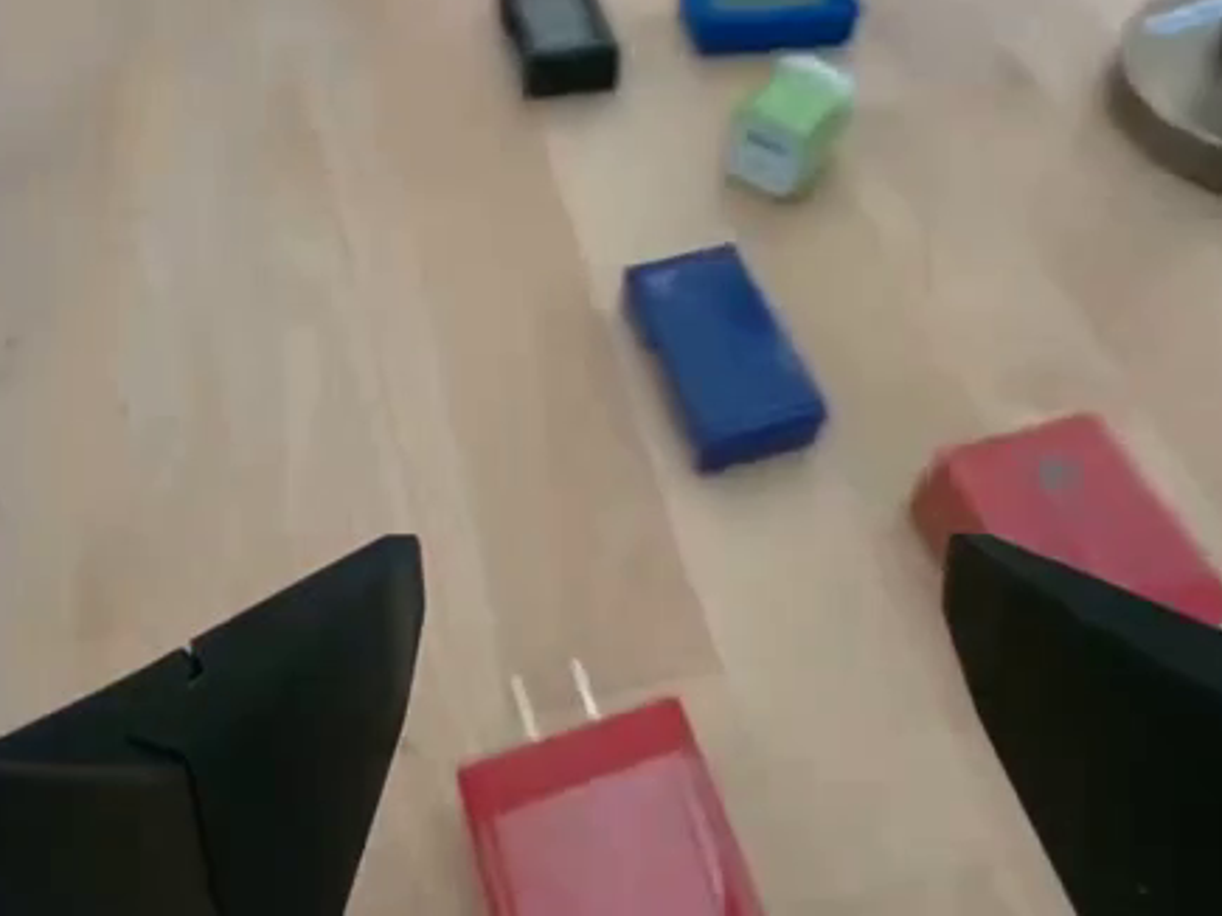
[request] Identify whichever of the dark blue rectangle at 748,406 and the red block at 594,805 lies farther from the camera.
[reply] The dark blue rectangle.
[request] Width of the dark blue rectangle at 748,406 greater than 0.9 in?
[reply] Yes.
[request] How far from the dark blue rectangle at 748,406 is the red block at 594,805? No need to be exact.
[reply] 10 cm.
